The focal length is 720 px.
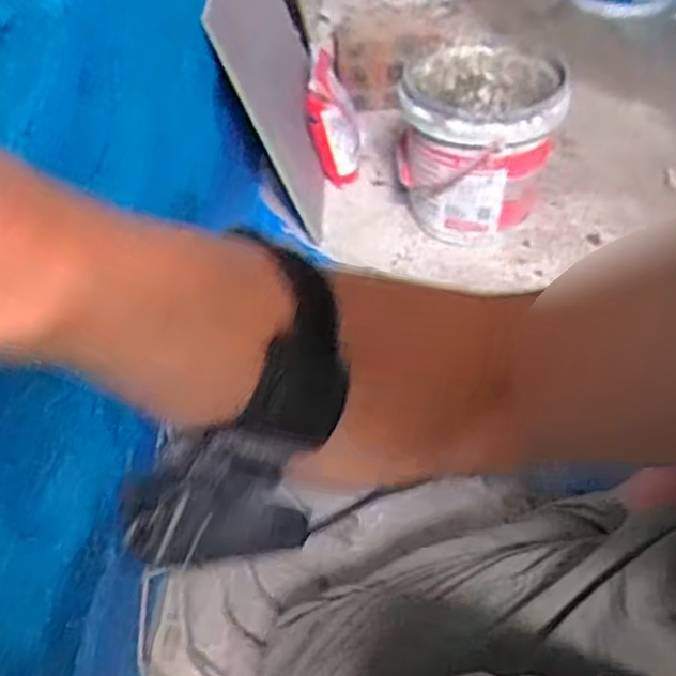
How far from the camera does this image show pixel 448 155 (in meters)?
1.024

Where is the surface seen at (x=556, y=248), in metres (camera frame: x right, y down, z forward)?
(0.342, -0.140, 1.118)

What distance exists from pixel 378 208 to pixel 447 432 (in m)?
0.979

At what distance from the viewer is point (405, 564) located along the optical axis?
648 millimetres

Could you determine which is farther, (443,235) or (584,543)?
(443,235)

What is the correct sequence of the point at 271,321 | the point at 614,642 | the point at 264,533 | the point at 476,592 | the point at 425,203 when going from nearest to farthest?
the point at 271,321 → the point at 264,533 → the point at 614,642 → the point at 476,592 → the point at 425,203

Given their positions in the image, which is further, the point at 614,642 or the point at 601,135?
the point at 601,135

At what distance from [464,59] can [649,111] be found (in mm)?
465

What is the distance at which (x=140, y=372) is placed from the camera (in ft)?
0.680

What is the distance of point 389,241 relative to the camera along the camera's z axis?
118.2 cm

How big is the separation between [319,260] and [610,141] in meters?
0.597

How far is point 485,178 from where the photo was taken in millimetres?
1034

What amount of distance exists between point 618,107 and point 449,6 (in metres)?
0.550

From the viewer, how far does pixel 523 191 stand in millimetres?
1096

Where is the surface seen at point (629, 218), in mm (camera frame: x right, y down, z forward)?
(485, -199, 1189)

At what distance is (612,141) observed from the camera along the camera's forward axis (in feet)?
4.348

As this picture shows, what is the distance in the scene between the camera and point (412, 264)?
1143mm

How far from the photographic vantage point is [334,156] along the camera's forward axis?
1.257 metres

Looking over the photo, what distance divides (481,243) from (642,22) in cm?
90.4

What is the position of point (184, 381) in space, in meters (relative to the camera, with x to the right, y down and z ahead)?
(-0.046, 0.013, 0.217)

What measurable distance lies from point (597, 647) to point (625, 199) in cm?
88.3

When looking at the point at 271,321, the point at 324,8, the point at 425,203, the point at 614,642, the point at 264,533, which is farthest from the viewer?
the point at 324,8

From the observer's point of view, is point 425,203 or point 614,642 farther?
point 425,203
